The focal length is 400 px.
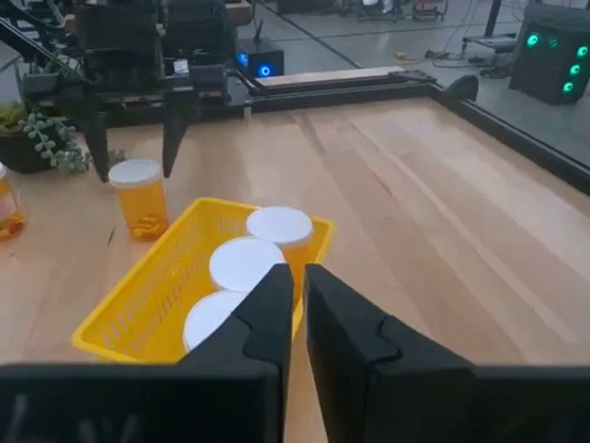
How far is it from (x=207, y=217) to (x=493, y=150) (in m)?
0.394

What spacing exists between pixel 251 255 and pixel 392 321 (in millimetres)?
174

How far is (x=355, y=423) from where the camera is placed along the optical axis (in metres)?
0.069

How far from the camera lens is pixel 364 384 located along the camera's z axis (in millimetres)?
64

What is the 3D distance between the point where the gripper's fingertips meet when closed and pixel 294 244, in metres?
0.151

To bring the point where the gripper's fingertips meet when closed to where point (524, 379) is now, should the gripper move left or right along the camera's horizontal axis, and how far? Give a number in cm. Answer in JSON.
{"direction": "right", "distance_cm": 1.8}

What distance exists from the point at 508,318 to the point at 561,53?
359.7cm

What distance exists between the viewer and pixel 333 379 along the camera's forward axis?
3.23 inches

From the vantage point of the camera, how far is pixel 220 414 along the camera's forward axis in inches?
1.34

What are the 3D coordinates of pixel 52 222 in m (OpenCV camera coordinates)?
(-0.246, 0.001, 0.386)

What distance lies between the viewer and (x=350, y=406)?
0.233ft

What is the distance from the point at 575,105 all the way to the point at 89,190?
374.5 cm

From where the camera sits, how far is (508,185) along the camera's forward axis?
457mm

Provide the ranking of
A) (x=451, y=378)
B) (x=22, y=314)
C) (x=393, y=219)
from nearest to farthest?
1. (x=451, y=378)
2. (x=22, y=314)
3. (x=393, y=219)

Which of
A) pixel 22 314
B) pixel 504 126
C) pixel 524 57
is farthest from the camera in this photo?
pixel 524 57

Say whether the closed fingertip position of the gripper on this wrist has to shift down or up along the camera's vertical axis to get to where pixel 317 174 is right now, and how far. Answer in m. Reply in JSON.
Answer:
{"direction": "up", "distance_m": 0.074}

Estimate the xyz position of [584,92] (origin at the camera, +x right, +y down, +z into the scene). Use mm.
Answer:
(2268, -1011, 3306)

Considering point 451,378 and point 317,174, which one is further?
point 317,174

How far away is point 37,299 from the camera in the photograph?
0.300 m

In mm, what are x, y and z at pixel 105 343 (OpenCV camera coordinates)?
(-109, 70, 220)

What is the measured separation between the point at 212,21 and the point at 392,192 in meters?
0.342

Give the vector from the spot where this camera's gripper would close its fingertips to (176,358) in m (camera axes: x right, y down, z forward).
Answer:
(-0.082, 0.073, 0.153)

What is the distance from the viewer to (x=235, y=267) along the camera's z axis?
233 millimetres

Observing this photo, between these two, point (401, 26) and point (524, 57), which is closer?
point (524, 57)

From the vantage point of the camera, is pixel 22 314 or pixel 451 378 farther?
pixel 22 314

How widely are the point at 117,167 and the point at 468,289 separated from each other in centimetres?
31.2

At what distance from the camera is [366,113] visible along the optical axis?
2.081 ft
